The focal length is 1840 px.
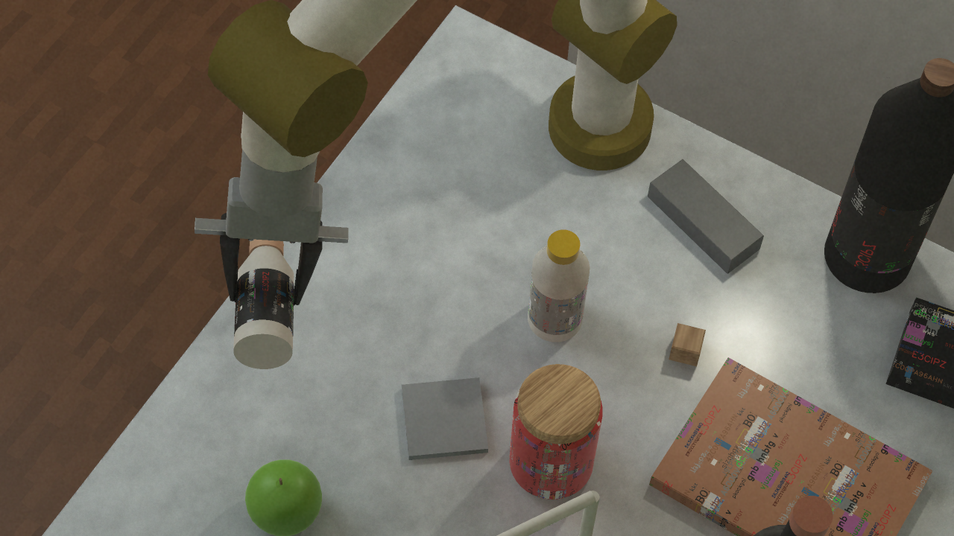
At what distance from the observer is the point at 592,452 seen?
1657mm

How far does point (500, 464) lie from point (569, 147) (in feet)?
1.142

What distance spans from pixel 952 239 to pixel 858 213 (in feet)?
2.328

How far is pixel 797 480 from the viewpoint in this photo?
170.2 cm

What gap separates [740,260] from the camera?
183.1cm

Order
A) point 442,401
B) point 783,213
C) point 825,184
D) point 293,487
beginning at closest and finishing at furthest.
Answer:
point 293,487, point 442,401, point 783,213, point 825,184

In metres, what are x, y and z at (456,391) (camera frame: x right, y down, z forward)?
(-0.020, 0.118, 1.752)

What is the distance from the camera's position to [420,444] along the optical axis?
5.655ft

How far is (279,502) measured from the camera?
1636 mm

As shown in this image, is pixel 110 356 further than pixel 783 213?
Yes

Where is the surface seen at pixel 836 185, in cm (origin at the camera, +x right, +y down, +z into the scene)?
(47.7, -10.9, 243.8)

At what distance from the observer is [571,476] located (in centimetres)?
166.2

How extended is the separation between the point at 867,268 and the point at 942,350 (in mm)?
106

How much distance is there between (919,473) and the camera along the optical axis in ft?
5.606

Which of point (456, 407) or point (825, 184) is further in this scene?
point (825, 184)

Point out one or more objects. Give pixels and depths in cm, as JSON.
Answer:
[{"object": "block", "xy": [705, 216], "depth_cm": 183.4}, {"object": "cube", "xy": [687, 345], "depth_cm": 176.1}]

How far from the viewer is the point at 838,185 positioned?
7.989 feet

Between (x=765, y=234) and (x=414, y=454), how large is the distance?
0.431 metres
